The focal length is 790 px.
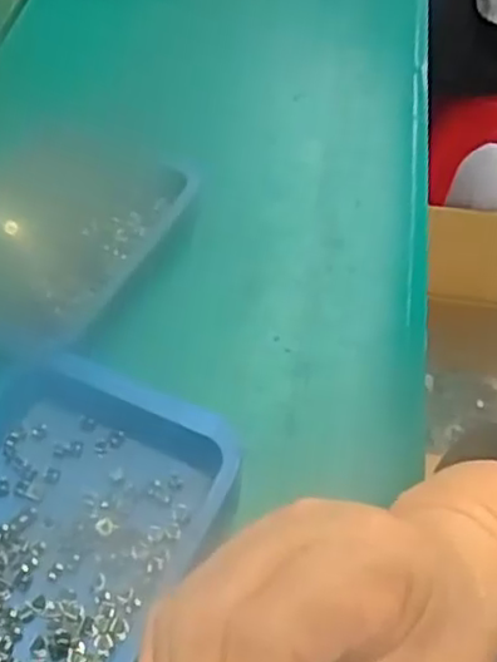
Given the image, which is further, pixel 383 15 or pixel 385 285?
pixel 383 15

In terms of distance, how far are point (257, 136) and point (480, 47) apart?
639mm

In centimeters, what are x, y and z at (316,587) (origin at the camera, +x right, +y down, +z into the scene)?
(1.6, 6.0, 18.8)

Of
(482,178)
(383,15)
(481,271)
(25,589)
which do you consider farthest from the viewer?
(482,178)

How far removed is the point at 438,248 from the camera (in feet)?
3.590

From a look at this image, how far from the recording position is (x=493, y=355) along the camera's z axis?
47.41 inches

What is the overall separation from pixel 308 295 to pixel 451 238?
0.720 metres

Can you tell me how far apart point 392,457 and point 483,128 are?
2.864 feet

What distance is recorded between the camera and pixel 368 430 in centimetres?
37.0

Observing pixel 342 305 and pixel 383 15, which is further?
pixel 383 15

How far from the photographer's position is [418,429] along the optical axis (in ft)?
1.208

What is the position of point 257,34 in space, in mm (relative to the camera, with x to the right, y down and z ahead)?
(6, -211, 556)

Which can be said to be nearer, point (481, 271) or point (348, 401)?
point (348, 401)

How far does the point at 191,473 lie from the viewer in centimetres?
34.3

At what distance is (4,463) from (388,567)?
0.672 feet

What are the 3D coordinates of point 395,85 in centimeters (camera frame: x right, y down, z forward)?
(9.9, -16.6, 53.6)

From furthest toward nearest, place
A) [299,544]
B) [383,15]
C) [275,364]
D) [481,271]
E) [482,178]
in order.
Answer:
[482,178] > [481,271] > [383,15] > [275,364] > [299,544]

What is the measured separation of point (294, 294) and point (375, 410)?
0.077m

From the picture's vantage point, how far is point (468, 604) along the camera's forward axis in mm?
218

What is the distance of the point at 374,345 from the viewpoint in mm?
394

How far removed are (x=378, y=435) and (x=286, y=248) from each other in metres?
0.119

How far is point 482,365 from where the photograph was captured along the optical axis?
122.4 centimetres

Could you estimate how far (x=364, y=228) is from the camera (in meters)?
0.442
